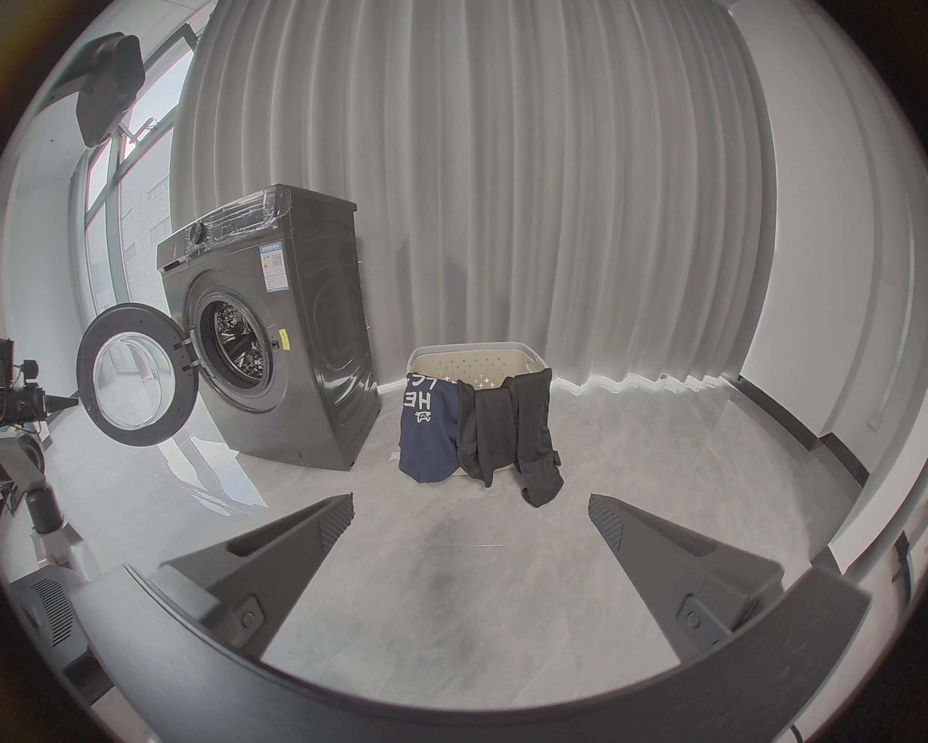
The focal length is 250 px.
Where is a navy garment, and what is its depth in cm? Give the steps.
Position in the image: (430, 401)
Opposite edges: (401, 427), (457, 429)
Size in the image = √((457 − 401)² + (429 − 427)²) = 56 px
Physical size ≈ 14.0 cm
Depth = focal length × physical size ÷ size in the image = 250 × 14.0 ÷ 56 = 62.5 cm
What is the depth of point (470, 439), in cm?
60.5
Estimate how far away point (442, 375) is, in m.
0.861
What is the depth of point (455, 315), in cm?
110.8
